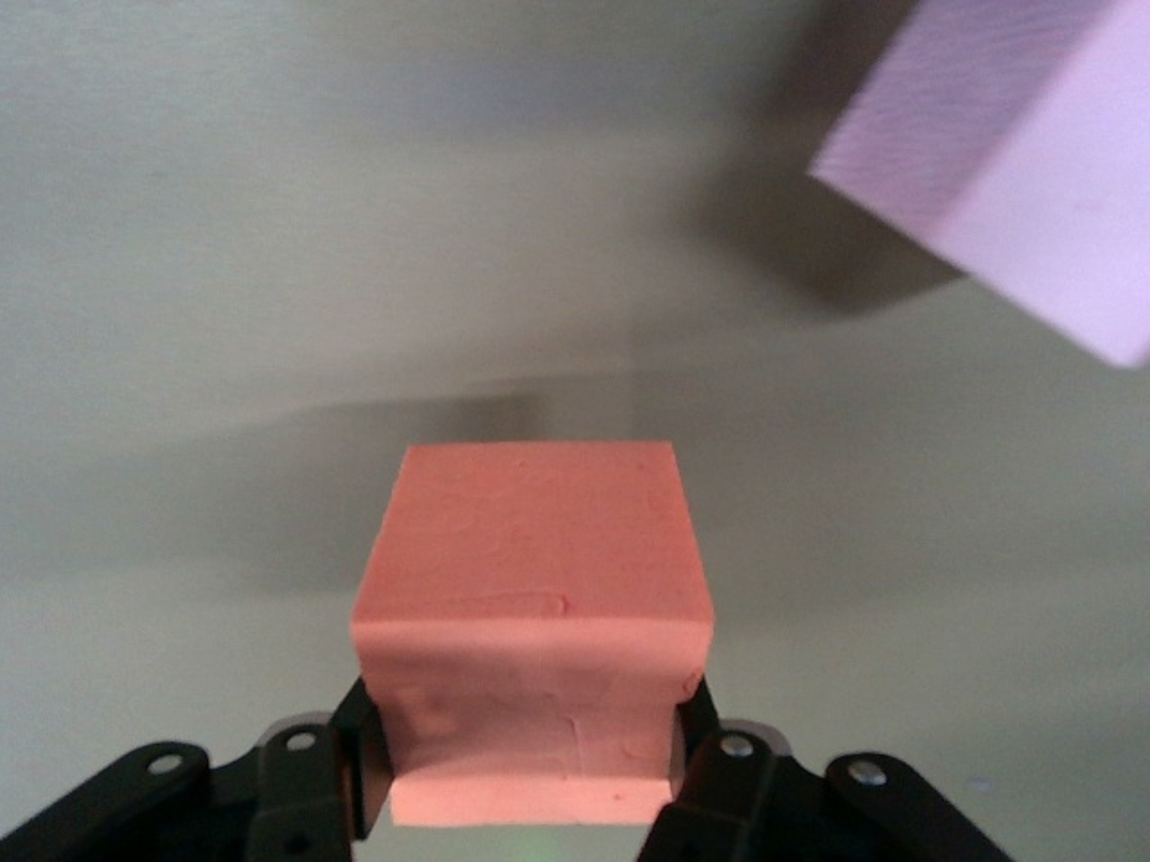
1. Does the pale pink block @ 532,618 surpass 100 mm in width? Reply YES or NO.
NO
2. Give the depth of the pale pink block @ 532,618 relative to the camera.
Roughly 0.121 m.
